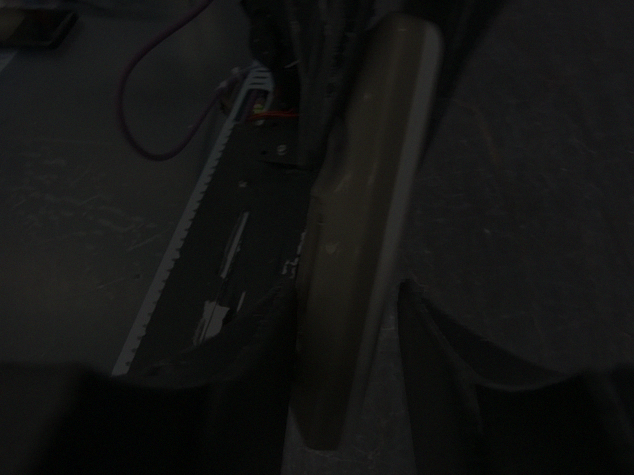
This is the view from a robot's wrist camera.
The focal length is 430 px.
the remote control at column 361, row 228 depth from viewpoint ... 0.11 metres.
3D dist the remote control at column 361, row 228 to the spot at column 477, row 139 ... 0.37 metres.
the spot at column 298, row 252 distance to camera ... 0.40 metres.
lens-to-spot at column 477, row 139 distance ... 0.43 metres.
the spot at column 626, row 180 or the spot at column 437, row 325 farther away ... The spot at column 626, row 180.
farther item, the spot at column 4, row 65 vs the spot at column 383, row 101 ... The spot at column 4, row 65.
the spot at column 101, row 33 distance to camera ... 0.61 metres.
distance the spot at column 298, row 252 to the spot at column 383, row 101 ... 0.30 metres.
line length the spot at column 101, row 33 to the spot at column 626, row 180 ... 0.67 metres.
